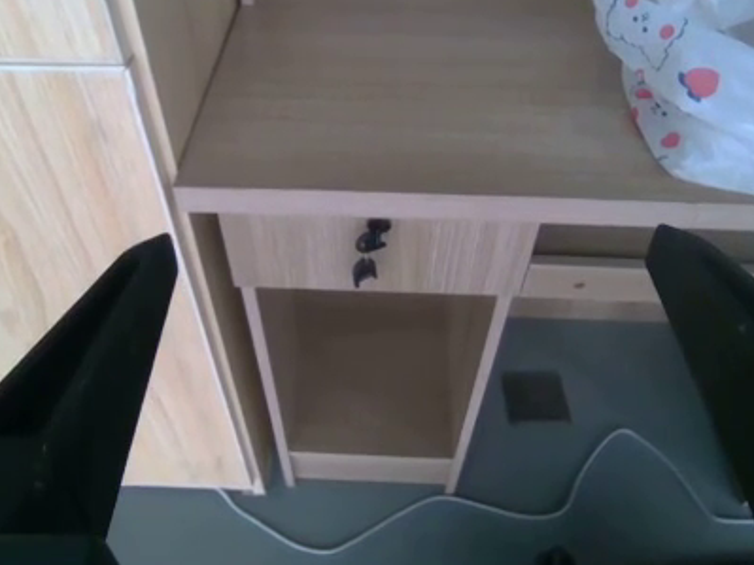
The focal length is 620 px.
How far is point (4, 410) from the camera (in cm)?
8.5
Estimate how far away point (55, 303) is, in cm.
63.3
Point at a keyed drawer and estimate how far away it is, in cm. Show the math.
Pixel: (454, 257)
Edges: (228, 249), (528, 259)
Apparent span = √((528 - 228)² + (259 - 249)²) = 300 px
True span ≈ 28.6 cm
Distance from the camera = focal length × true span / apparent span = 620 × 28.6 / 300 = 59.1 cm
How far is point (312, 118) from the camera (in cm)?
58.0
